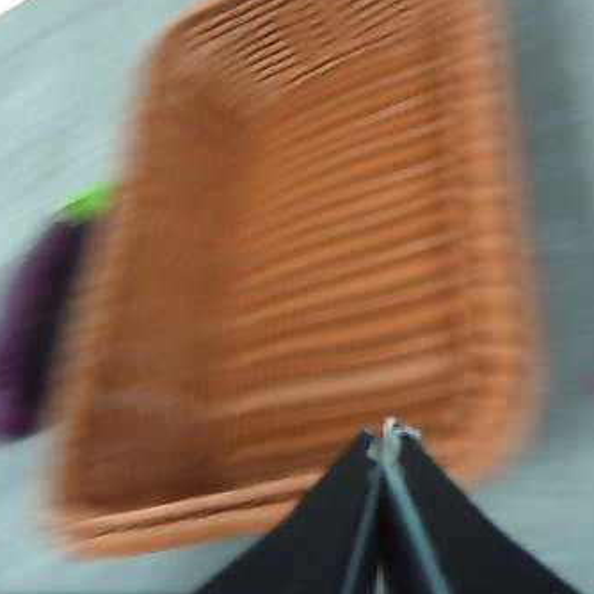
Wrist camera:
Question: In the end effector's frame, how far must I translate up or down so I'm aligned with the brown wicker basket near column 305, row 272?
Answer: Down by 1.9 inches.

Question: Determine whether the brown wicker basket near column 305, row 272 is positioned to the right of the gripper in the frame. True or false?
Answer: False.

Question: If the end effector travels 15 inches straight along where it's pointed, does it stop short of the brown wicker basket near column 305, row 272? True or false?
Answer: False.

